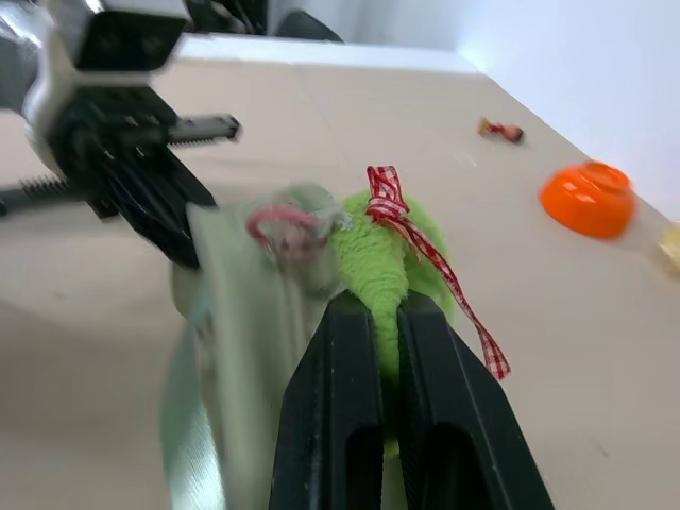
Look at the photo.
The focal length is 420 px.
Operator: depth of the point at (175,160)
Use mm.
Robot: It's roughly 200 millimeters from the lens.
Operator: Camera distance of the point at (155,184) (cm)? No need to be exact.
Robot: The camera is 18 centimeters from the point at (155,184).
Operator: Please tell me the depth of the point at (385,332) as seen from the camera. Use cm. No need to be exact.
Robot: Depth: 8 centimeters.
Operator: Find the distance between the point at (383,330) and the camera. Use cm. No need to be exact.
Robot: About 8 centimeters.
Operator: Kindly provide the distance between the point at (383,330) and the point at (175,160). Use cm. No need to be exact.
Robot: That's roughly 16 centimeters.
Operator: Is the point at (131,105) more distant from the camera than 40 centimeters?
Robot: No.
